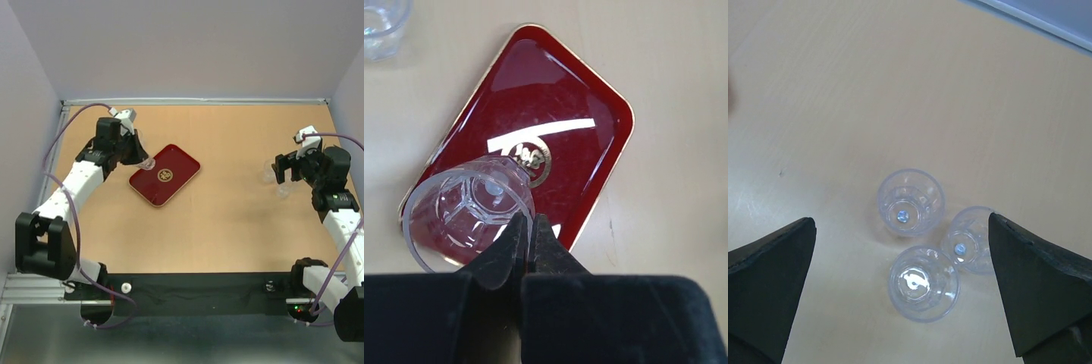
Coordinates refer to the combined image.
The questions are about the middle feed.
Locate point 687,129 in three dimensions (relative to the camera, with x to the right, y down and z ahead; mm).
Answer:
(189, -69, 397)

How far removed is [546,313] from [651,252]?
0.381 meters

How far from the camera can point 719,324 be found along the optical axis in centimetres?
43.9

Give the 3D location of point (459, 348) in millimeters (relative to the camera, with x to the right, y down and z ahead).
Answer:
(-11, 21, 37)

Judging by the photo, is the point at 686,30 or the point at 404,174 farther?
the point at 686,30

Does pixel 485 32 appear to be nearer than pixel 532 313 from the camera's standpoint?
No

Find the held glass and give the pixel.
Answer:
[450, 220]

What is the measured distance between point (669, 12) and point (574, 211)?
28.2cm

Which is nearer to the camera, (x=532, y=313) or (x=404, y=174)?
(x=532, y=313)

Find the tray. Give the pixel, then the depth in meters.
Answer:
(595, 106), 0.331 meters

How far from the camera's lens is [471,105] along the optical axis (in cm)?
27.4

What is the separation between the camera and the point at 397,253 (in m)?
0.259

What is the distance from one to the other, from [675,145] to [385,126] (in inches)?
13.27

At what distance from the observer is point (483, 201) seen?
18.3cm

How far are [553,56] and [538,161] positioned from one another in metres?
0.109

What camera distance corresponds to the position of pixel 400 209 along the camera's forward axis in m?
0.257

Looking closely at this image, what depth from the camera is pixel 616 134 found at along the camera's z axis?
0.341m

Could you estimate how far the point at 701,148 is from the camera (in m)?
0.408

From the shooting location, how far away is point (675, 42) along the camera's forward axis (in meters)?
0.382
